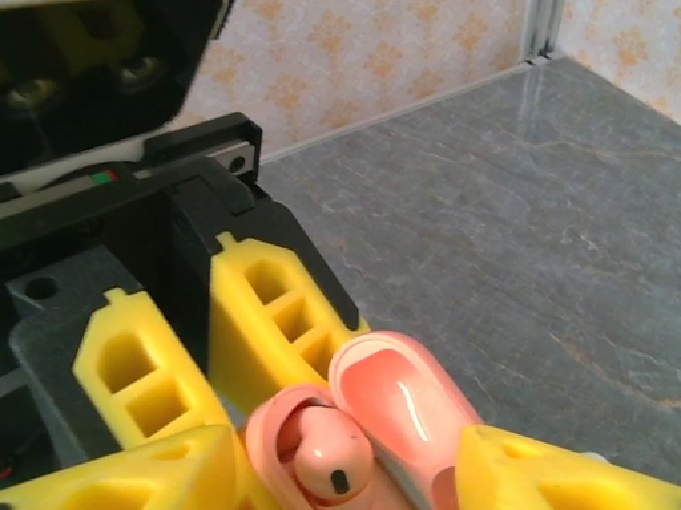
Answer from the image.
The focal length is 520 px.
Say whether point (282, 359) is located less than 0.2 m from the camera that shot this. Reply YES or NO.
YES

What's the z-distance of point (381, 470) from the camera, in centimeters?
Approximately 10.4 cm.

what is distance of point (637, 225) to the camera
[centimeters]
Roughly 51.2 cm from the viewpoint.

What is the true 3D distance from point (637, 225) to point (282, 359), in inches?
Best guess: 19.9 in.

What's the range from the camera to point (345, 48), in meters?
Point (345, 48) sits about 0.683 m away.

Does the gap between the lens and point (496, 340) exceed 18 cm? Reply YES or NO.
YES

